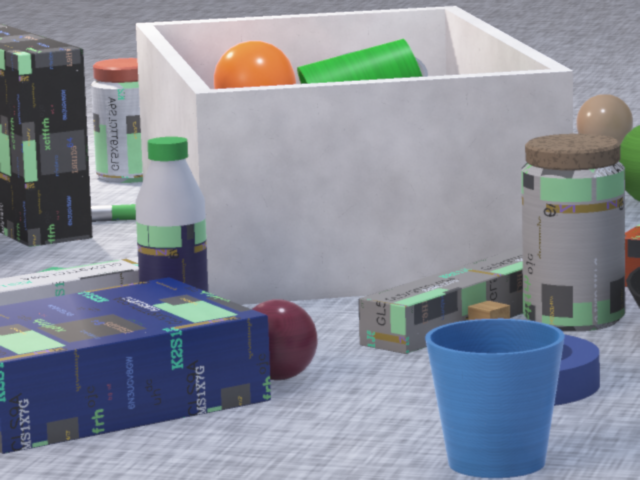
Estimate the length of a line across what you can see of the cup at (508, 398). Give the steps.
Physical size: about 7.3 cm
Opposite edges: (436, 398), (554, 398)
Size in the image = 554 - 436 = 118 px
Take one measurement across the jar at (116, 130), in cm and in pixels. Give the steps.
Physical size: about 11.9 cm
Opposite edges: (113, 59), (119, 182)
Size in the image = sqrt((119 - 113)^2 + (182 - 59)^2) = 123 px
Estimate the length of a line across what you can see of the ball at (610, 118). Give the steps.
Physical size: about 5.3 cm
Opposite edges: (579, 110), (632, 124)
Size in the image = sqrt((632 - 579)^2 + (124 - 110)^2) = 55 px
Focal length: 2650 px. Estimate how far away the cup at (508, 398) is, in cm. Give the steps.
Depth = focal length * physical size / size in the image = 2650 * 7.3 / 118 = 163.9 cm
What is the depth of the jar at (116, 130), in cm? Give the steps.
Depth = focal length * physical size / size in the image = 2650 * 11.9 / 123 = 256.4 cm
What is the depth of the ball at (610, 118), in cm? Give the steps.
Depth = focal length * physical size / size in the image = 2650 * 5.3 / 55 = 255.4 cm
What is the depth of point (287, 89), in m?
2.052
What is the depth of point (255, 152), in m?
2.058
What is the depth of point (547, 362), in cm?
162.1
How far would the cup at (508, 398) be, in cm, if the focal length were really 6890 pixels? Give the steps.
Depth = focal length * physical size / size in the image = 6890 * 7.3 / 118 = 426.2 cm
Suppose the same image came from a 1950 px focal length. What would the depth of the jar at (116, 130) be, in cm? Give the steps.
Depth = focal length * physical size / size in the image = 1950 * 11.9 / 123 = 188.7 cm
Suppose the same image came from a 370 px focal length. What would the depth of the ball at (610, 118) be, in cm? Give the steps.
Depth = focal length * physical size / size in the image = 370 * 5.3 / 55 = 35.7 cm
